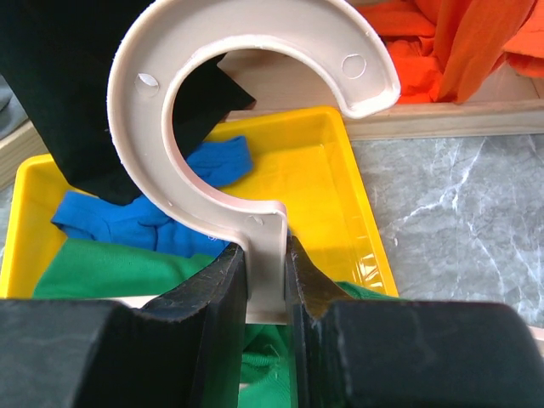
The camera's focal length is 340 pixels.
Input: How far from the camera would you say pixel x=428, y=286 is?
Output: Around 365 millimetres.
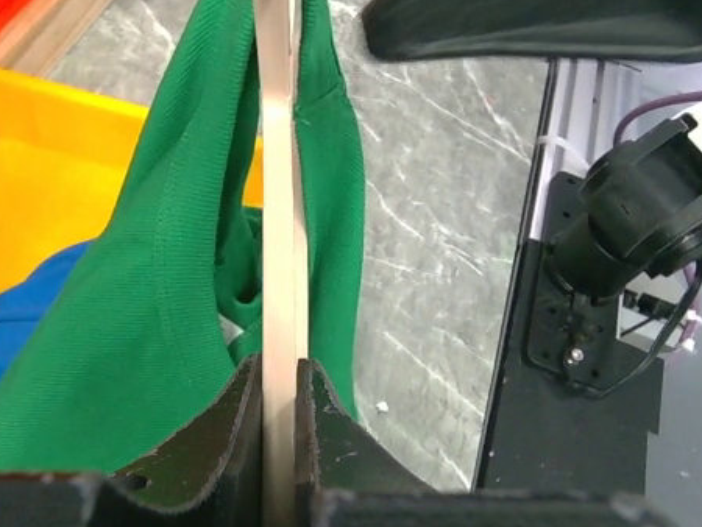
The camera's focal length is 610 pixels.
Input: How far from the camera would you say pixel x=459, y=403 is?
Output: Around 439 millimetres.
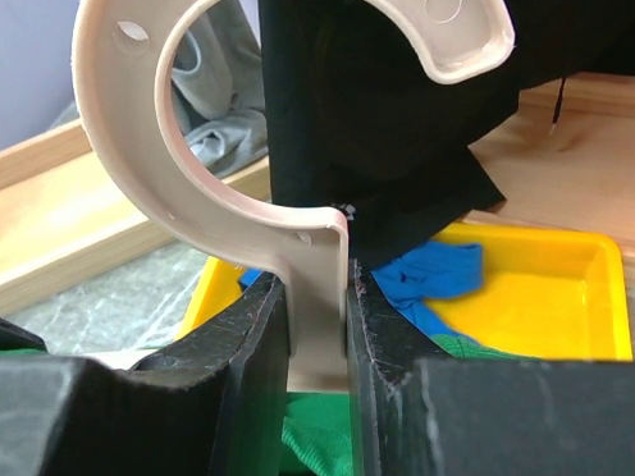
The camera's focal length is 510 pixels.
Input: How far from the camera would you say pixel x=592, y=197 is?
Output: Around 513 millimetres.
